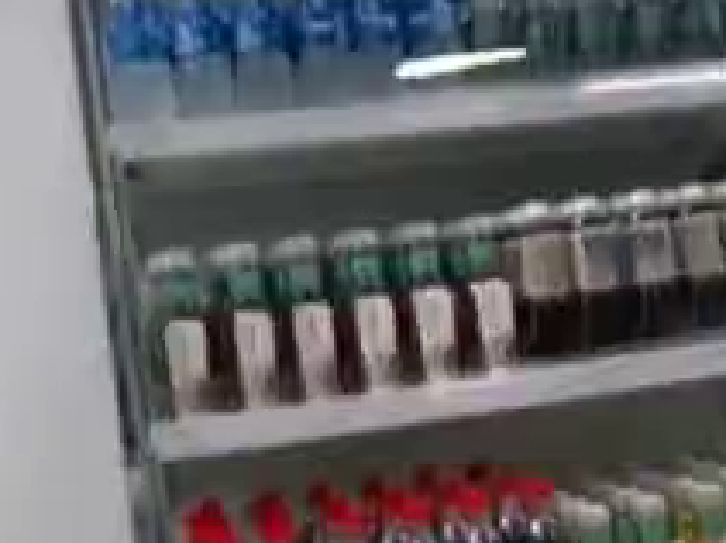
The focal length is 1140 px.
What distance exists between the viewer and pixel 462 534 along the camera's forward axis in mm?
1277

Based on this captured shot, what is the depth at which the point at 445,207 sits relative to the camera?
1708 mm

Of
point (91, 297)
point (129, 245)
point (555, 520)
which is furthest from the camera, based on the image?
point (91, 297)

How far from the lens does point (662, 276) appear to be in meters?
1.396

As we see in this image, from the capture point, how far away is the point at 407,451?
1606 mm

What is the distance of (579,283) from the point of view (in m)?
1.378

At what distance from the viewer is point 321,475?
62.28 inches

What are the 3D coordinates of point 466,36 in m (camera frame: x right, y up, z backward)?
(0.128, 0.289, -1.422)

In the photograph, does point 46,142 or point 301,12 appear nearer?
point 301,12

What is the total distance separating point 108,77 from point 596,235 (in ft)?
1.988

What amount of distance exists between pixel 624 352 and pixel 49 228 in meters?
0.922

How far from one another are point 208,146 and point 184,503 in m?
0.518

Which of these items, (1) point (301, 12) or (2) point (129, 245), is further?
(1) point (301, 12)

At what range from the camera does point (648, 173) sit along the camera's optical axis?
174.7cm

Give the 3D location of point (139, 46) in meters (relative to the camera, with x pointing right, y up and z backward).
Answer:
(-0.261, 0.261, -1.344)

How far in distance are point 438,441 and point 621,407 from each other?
28.8 centimetres

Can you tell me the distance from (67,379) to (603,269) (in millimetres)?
850

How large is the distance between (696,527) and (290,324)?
1.762 feet

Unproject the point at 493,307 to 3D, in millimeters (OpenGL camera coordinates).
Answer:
(154, -44, -1339)

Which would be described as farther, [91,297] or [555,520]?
[91,297]

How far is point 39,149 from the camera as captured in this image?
1809 millimetres

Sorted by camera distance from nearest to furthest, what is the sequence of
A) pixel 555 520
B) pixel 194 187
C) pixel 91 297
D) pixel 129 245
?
pixel 129 245
pixel 555 520
pixel 194 187
pixel 91 297

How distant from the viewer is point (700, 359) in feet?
4.382
